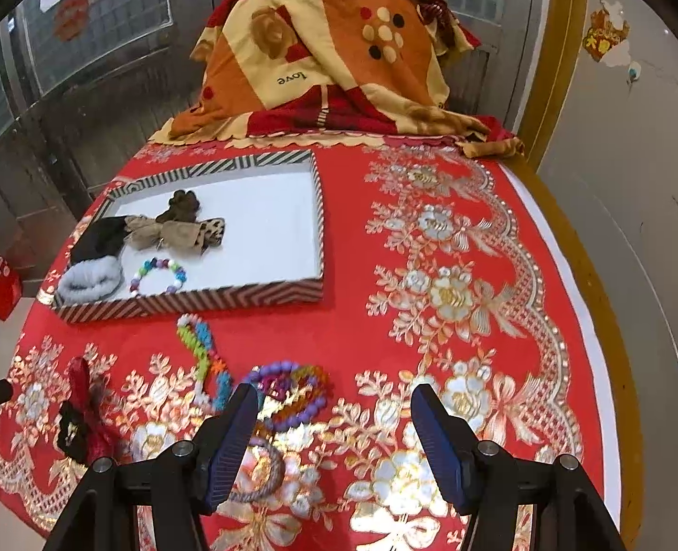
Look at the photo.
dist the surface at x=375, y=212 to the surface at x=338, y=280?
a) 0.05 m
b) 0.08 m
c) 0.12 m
c) 0.12 m

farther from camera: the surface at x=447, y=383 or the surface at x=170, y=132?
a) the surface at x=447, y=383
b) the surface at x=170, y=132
b) the surface at x=170, y=132

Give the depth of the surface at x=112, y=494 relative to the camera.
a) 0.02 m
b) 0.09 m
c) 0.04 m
c) 0.04 m

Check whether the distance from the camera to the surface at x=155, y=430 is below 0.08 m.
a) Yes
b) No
b) No

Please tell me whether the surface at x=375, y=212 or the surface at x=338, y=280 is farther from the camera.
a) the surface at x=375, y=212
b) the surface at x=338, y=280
a) the surface at x=375, y=212

